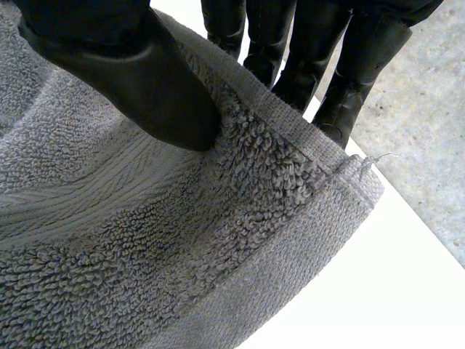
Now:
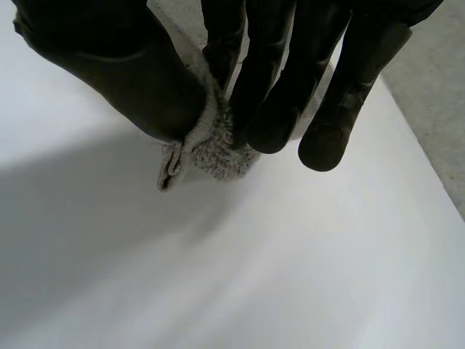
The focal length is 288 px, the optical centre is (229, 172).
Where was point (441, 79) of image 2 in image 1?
[422, 150]
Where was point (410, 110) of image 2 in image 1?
[398, 180]
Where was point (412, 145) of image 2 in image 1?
[410, 217]
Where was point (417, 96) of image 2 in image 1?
[402, 167]
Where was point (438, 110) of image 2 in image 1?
[426, 179]
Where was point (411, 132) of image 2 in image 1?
[405, 203]
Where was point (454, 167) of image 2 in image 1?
[456, 234]
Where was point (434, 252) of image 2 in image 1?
out of view
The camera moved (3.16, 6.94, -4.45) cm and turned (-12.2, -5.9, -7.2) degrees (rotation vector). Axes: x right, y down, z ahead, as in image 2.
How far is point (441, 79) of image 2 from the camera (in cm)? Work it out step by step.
Same point in image 1: (422, 150)
Lens distortion: small
Corrected for the turn = (422, 150) rotated by (12.2, 5.9, 7.2) degrees = (481, 112)
Parallax in x = 481 - 441 = 40 px
Pixels from centre = 481 - 229 = 252 px
Depth = (focal length * move right - pixels from centre * move ahead) / parallax = (288 * 3.16 - 252 * (-4.45)) / 40 = (910.08 - (-1121.4)) / 40 = 2031.48 / 40 = 50.8 cm
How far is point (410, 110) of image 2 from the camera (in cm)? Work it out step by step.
Same point in image 1: (398, 180)
Lens distortion: small
Corrected for the turn = (398, 180) rotated by (12.2, 5.9, 7.2) degrees = (444, 142)
Parallax in x = 444 - 410 = 34 px
Pixels from centre = 444 - 229 = 215 px
Depth = (focal length * move right - pixels from centre * move ahead) / parallax = (288 * 3.16 - 215 * (-4.45)) / 34 = (910.08 - (-956.75)) / 34 = 1866.83 / 34 = 54.9 cm
